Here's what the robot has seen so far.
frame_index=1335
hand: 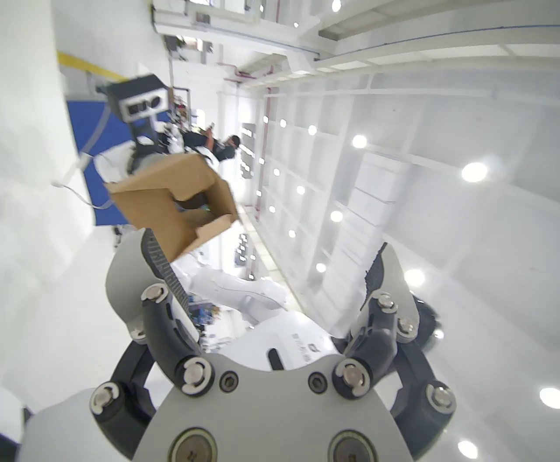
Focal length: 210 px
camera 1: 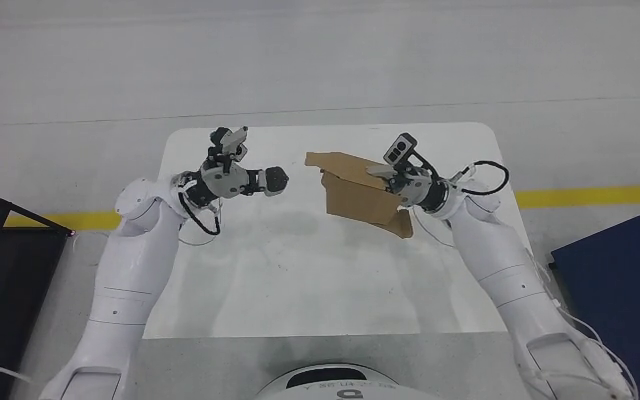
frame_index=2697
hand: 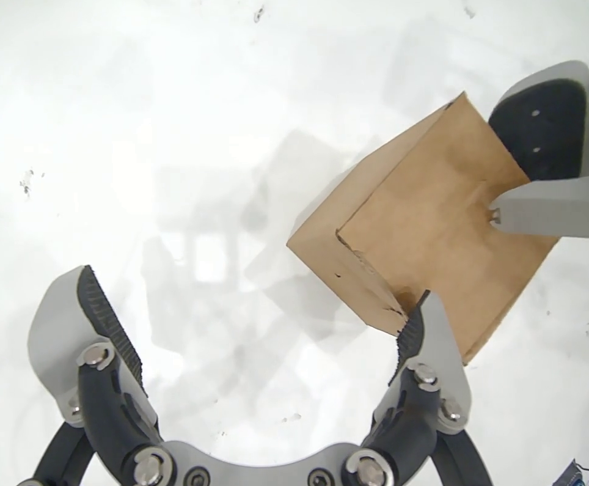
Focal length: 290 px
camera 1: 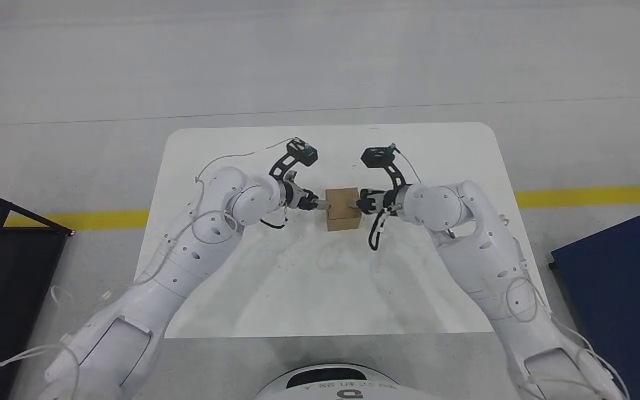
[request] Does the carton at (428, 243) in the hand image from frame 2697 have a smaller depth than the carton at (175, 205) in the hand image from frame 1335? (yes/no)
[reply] Yes
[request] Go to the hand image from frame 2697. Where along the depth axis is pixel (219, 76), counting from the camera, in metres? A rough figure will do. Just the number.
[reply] 0.2
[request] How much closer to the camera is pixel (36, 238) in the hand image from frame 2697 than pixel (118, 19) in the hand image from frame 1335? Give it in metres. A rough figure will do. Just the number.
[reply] 2.5
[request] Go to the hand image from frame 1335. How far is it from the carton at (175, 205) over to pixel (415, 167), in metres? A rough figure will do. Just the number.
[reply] 4.4
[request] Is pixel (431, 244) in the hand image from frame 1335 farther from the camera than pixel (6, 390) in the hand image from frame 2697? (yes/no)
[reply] Yes
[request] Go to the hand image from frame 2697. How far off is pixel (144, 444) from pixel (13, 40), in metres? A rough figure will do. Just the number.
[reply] 0.2
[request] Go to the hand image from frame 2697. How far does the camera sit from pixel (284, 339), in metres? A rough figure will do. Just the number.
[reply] 0.2
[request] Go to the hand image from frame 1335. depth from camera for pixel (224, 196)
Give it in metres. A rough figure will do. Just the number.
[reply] 0.2
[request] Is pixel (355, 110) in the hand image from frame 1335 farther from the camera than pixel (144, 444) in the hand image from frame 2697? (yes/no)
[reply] Yes
